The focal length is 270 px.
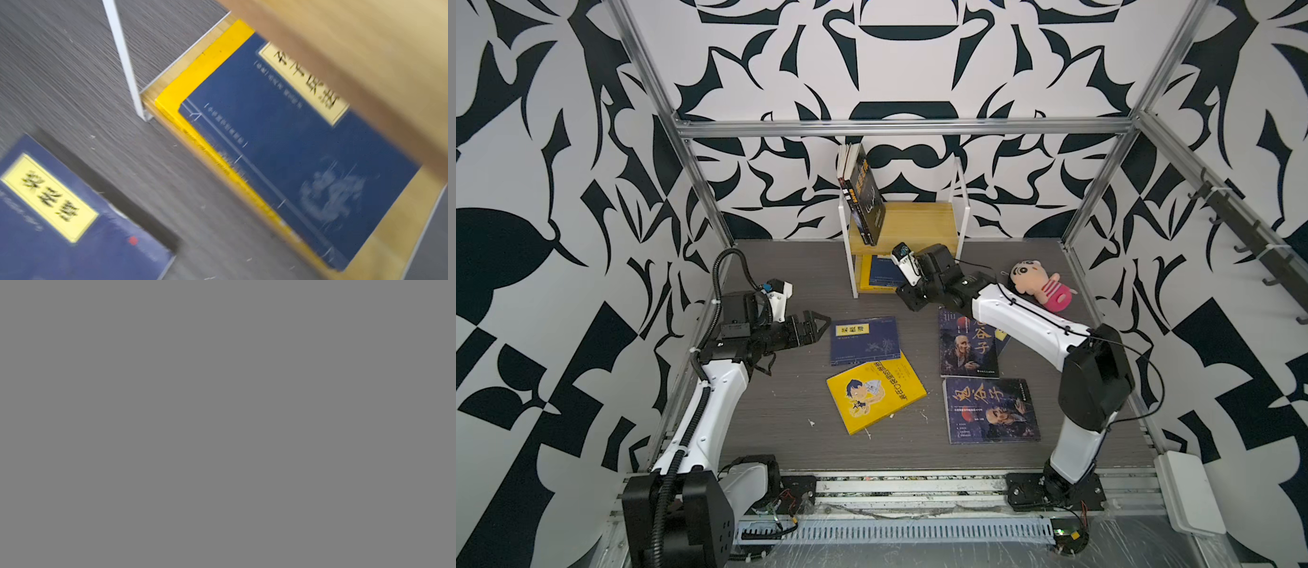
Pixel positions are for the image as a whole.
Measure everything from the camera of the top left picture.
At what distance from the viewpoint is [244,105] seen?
0.241m

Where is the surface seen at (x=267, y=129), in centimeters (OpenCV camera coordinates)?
(3.7, -0.8, 23.7)

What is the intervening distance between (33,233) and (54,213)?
0.022 metres

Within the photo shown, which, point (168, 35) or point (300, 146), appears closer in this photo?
point (300, 146)

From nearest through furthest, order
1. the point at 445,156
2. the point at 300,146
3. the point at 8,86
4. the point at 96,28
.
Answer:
the point at 445,156 < the point at 300,146 < the point at 8,86 < the point at 96,28

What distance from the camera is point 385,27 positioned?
104 mm

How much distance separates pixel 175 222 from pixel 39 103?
0.191 m

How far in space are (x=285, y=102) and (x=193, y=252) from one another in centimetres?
15.9

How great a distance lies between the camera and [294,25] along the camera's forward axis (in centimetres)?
9.8

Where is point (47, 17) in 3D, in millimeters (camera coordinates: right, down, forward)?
(-216, -139, 321)

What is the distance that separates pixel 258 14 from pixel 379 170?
0.632 feet

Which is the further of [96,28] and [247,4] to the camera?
[96,28]

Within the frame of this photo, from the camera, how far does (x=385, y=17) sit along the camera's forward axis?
10.6cm

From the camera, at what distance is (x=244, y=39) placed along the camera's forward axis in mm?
285

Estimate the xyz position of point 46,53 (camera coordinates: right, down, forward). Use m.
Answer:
(-0.207, -0.094, 0.304)

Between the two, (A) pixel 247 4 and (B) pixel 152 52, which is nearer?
(A) pixel 247 4

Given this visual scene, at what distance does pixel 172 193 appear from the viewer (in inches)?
10.78

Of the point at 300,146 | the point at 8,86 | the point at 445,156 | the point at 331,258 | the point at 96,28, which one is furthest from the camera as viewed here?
the point at 96,28

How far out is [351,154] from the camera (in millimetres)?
238

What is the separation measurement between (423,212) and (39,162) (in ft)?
1.235

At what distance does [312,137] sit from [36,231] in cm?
25.5

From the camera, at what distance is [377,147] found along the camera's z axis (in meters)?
0.242

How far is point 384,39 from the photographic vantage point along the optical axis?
10.2 centimetres
